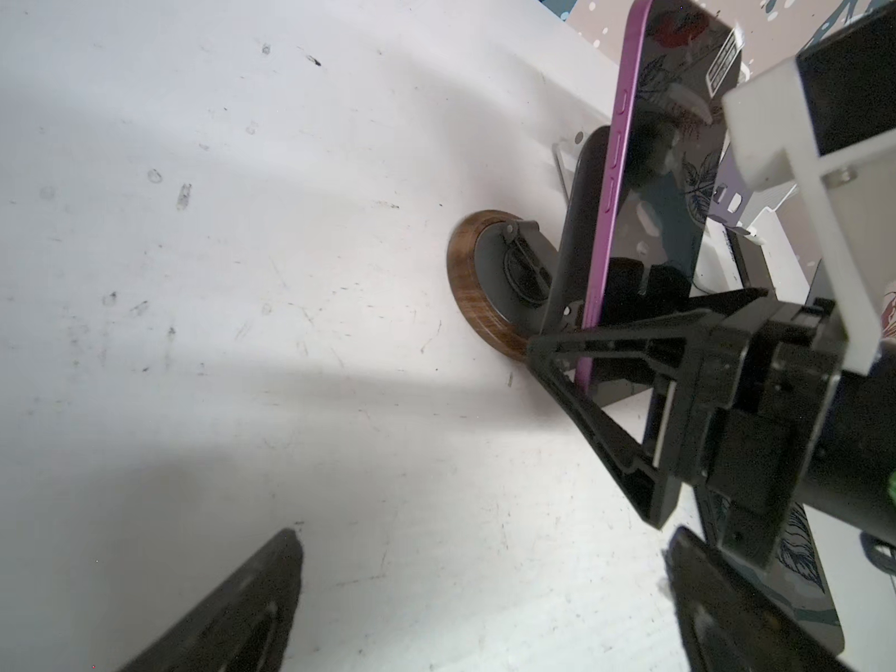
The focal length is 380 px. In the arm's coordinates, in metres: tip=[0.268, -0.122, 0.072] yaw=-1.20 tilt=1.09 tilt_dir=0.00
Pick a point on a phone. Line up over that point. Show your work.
Phone: pixel (681, 48)
Where the gripper would land: (388, 546)
Error right in the image ≈ 0.055 m
Error up in the image ≈ 0.165 m
Image right, in the arm's axes = (cos(yaw), sin(yaw)) = (cos(-1.20), sin(-1.20)) = (0.362, -0.932)
Image up, in the arm's axes = (-sin(yaw), cos(yaw)) = (0.932, 0.362)
Move = error right × image right + error up × image up = 0.055 × (0.362, -0.932) + 0.165 × (0.932, 0.362) = (0.174, 0.008) m
Goal = tip + move = (0.268, -0.122) + (0.174, 0.008) = (0.442, -0.114) m
Distance to move = √(0.174² + 0.008²) = 0.174 m
Lined up before moving (within 0.02 m)? 0.174 ≥ 0.02, so no
